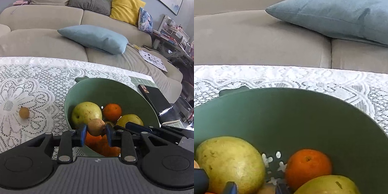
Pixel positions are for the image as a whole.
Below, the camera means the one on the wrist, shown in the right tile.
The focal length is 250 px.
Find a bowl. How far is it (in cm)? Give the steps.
Location: (293, 112)
Endpoints: (272, 176), (292, 88)
Span in the image = √((292 − 272)² + (176 − 88)²) = 90 px
Real span ≈ 9.7 cm
Distance = focal length × real span ÷ span in the image = 250 × 9.7 ÷ 90 = 26.9 cm
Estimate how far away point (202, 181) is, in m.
0.144
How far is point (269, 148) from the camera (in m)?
0.277
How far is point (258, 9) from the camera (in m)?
1.109
